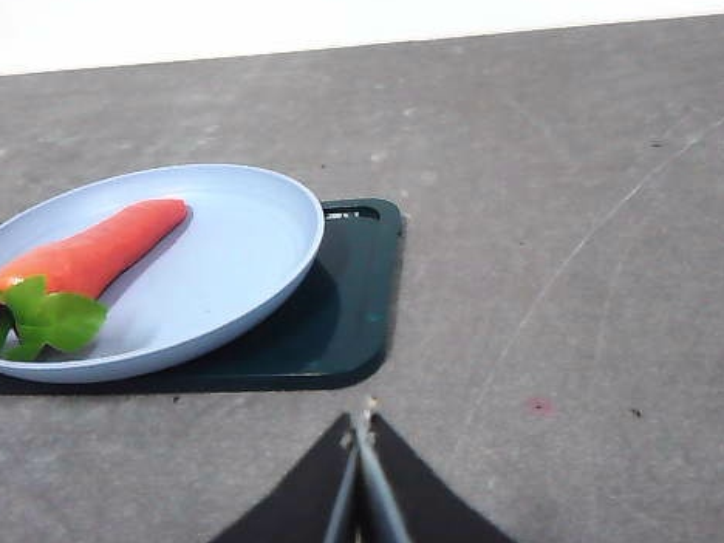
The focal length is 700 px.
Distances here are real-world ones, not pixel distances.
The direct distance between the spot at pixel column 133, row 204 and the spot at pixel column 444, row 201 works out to one hundred eighty-nine millimetres.
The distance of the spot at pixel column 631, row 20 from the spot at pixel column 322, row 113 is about three hundred thirty-three millimetres.
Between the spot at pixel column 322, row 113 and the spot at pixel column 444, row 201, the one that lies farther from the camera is the spot at pixel column 322, row 113.
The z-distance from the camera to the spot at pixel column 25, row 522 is two hundred sixty-six millimetres.
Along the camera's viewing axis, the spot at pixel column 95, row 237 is three hundred seventy millimetres out.
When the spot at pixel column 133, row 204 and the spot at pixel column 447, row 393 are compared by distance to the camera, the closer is the spot at pixel column 447, row 393.
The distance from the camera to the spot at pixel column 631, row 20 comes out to six hundred ninety-seven millimetres.
